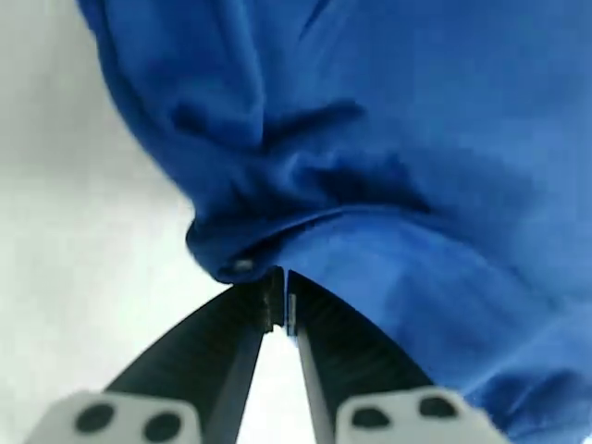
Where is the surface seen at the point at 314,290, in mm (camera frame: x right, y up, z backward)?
(2, -20, -120)

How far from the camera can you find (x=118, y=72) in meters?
0.12

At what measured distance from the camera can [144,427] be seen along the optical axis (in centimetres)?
6.9

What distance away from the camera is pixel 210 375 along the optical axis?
86 millimetres

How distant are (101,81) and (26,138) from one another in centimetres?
3.4

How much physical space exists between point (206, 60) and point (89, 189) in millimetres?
64

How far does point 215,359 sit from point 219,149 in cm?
6.4

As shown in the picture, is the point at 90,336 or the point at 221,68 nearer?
the point at 221,68

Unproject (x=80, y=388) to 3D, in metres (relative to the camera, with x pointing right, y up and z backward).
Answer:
(-0.100, -0.074, -0.186)

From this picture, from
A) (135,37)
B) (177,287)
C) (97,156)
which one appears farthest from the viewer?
(177,287)

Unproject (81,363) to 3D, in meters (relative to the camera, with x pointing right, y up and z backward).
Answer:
(-0.096, -0.061, -0.180)

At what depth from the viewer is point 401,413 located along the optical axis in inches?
2.88

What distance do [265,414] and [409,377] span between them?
4.98 inches

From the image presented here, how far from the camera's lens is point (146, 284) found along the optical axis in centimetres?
16.3

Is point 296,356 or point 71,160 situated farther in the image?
point 296,356

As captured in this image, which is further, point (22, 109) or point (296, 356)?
point (296, 356)

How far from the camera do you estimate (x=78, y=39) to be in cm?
12.3

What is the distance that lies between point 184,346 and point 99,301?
0.296ft

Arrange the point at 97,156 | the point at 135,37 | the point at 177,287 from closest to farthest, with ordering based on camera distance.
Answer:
1. the point at 135,37
2. the point at 97,156
3. the point at 177,287

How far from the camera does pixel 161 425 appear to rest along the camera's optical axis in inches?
2.80

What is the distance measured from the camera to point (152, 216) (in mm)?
150

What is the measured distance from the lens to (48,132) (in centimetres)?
13.6
